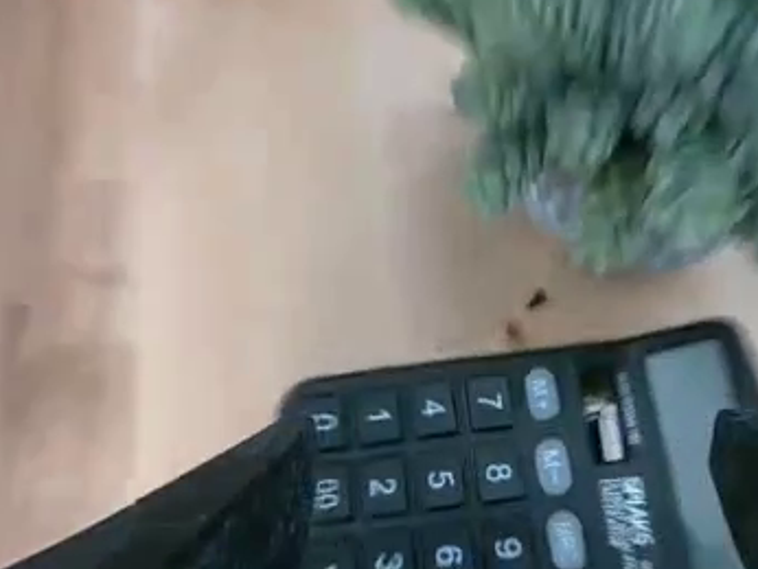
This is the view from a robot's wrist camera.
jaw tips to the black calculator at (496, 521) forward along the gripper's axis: 76 millimeters.
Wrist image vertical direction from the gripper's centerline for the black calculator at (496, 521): Down.
